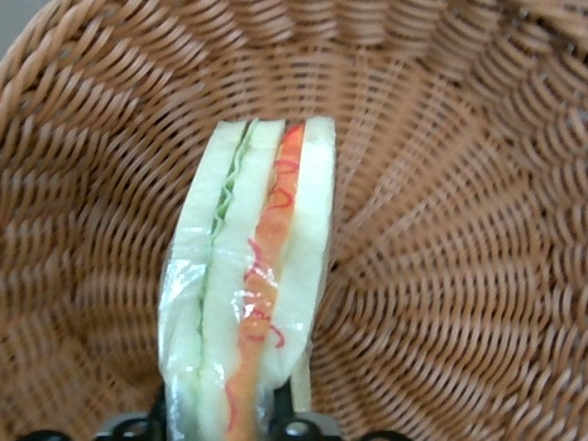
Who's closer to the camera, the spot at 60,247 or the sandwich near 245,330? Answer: the sandwich near 245,330
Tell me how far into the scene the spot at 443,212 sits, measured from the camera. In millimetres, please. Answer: 221 mm
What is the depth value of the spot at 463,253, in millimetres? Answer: 223 mm
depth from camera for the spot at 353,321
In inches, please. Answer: 9 in
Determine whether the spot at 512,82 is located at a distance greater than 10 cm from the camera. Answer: yes
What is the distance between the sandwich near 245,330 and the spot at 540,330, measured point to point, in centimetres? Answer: 16 cm
